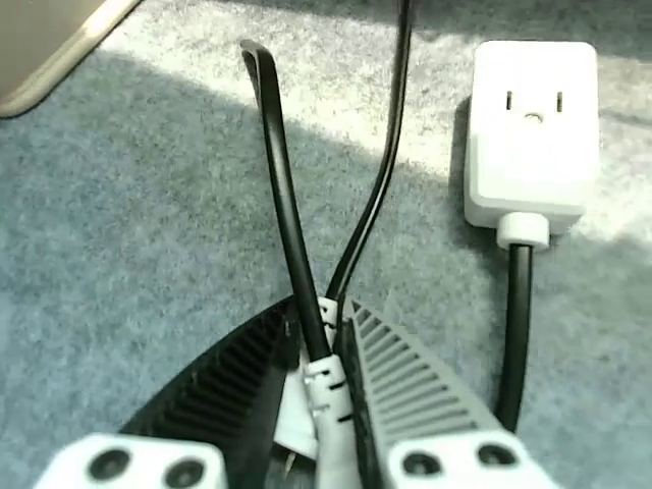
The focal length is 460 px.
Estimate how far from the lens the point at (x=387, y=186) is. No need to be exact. 0.16 metres
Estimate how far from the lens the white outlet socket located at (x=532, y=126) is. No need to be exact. 0.13 metres
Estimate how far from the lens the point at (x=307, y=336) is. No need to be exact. 0.12 metres
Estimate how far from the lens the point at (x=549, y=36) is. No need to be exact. 0.16 metres
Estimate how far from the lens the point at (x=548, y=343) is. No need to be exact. 0.13 metres
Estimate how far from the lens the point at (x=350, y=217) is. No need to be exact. 0.16 metres
